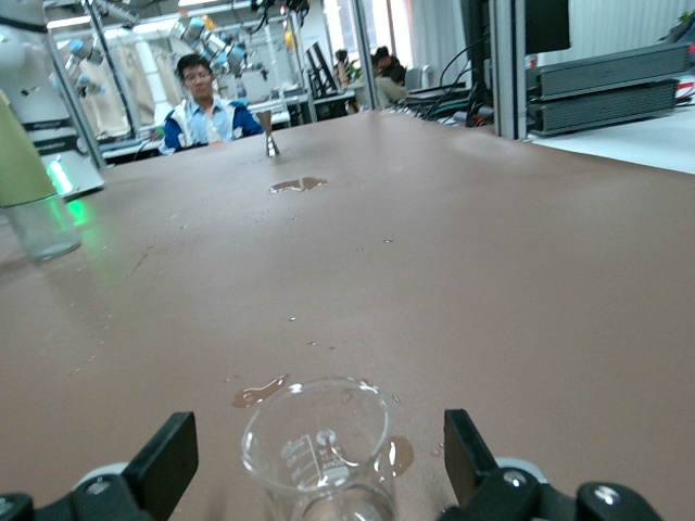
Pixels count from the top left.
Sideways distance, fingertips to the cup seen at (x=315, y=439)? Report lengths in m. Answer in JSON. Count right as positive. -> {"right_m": -0.007}
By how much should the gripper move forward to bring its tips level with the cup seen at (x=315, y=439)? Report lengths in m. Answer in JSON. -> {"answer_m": 0.046}
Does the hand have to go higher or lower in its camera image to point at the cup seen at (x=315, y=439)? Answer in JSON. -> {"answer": "down"}
